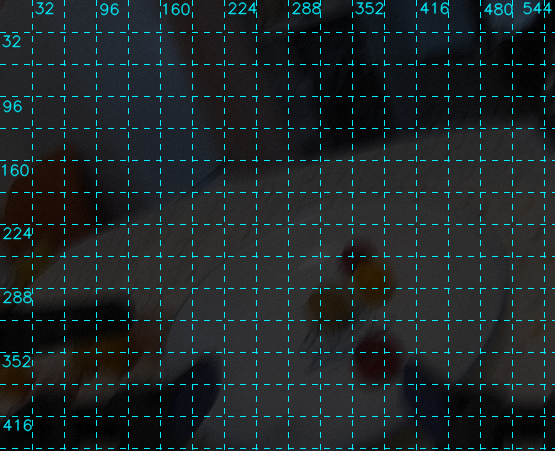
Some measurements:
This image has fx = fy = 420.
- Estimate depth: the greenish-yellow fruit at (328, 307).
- Roughly 24.1 cm.
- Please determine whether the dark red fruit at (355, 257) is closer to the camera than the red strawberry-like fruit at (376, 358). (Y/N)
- N.
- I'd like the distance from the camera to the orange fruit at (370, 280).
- Roughly 24.6 cm.
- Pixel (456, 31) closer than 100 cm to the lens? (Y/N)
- N.
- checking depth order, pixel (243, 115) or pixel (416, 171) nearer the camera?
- Pixel (416, 171).
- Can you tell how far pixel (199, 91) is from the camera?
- Roughly 124.0 cm.
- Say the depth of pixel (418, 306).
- Roughly 23.1 cm.
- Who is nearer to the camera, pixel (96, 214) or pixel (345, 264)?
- Pixel (345, 264).
